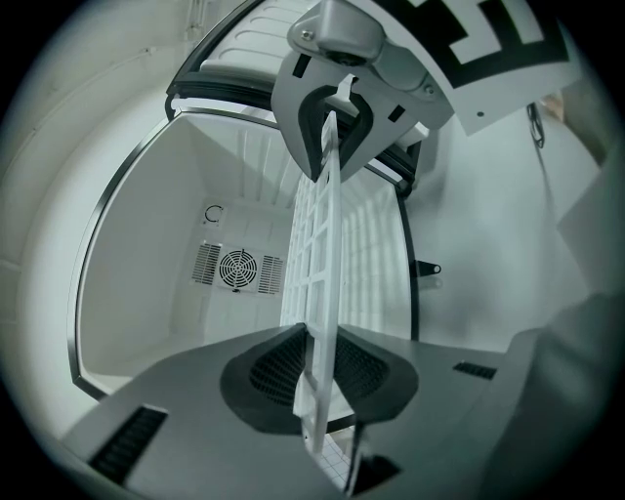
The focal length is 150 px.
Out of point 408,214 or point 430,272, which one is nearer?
point 430,272

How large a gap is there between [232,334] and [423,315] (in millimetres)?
366

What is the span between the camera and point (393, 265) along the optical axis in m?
0.238

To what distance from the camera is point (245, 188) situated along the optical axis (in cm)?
30.4

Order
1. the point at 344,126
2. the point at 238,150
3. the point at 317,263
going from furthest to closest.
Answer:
the point at 238,150 → the point at 344,126 → the point at 317,263

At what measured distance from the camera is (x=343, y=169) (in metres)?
0.113

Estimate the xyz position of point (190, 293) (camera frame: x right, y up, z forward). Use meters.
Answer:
(-0.246, -0.091, 0.246)

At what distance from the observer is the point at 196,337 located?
0.224 meters

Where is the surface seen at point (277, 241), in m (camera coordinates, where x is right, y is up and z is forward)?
(-0.084, 0.018, 0.363)

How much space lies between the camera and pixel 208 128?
166 millimetres

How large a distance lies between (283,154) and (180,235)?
25.2 cm

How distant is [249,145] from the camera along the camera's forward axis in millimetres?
203

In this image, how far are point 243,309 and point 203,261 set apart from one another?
134 millimetres

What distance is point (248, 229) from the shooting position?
0.339 metres

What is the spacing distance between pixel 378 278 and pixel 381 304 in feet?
0.152

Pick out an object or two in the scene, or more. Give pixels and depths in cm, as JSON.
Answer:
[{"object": "shelf", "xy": [317, 265], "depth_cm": 11.4}]

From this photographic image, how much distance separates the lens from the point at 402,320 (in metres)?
0.198

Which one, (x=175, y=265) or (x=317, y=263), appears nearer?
(x=317, y=263)
